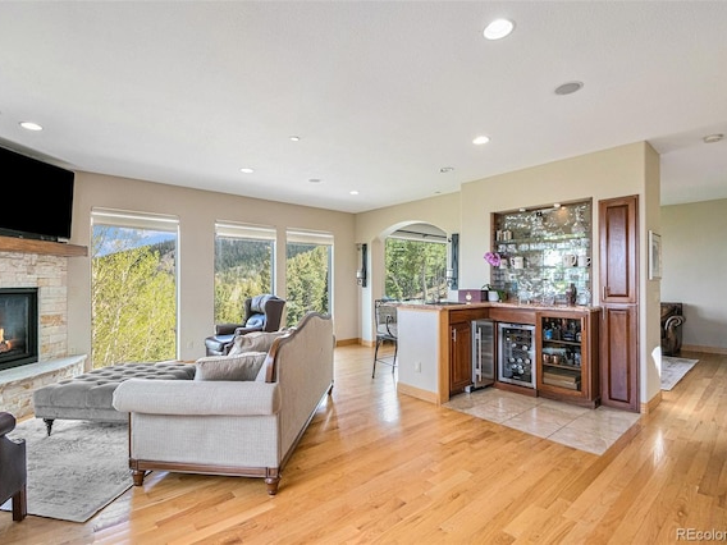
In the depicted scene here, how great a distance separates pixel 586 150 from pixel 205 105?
3.74m

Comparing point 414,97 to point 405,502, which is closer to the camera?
point 405,502

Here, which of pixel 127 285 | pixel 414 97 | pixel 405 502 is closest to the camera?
pixel 405 502

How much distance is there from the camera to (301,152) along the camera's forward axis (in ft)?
13.4

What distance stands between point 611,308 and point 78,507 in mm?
4667

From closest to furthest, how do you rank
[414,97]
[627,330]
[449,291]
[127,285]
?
[414,97] → [627,330] → [127,285] → [449,291]

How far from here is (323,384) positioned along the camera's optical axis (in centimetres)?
381

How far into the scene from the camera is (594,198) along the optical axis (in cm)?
416

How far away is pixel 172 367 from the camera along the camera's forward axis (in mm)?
3605

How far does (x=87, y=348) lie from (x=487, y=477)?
487 cm

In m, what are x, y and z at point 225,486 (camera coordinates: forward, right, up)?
(2.39, -0.88, -1.36)

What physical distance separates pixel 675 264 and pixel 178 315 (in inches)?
341

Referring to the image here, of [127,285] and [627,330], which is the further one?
[127,285]

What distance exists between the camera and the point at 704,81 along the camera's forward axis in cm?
269

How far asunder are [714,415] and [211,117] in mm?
5341

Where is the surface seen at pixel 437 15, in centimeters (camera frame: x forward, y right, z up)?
(196, 37, 130)

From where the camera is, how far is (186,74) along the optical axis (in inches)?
97.4

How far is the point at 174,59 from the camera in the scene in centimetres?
230

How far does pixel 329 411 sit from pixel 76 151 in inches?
150

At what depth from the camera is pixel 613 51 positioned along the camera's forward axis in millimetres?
2305

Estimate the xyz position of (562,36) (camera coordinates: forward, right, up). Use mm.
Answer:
(2156, 1095, 1304)

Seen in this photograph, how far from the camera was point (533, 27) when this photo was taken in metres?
2.08

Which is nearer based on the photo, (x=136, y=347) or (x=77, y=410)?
(x=77, y=410)
